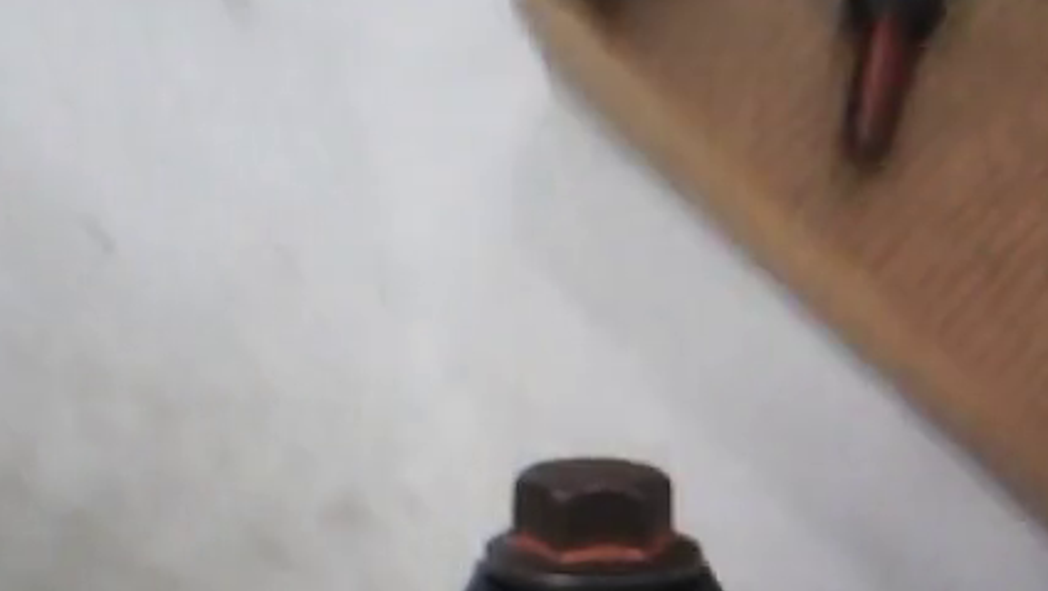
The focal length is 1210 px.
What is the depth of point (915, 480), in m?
0.205
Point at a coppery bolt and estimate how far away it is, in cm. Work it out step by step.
Pixel: (572, 500)
Endpoints: (515, 504), (671, 504)
Span in pixels = 671 - 515 = 156 px
Physical span ≈ 1.4 cm
Distance = focal length * physical span / span in pixels = 1210 * 1.4 / 156 = 10.9 cm
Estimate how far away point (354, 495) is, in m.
0.209
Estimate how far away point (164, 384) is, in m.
0.211
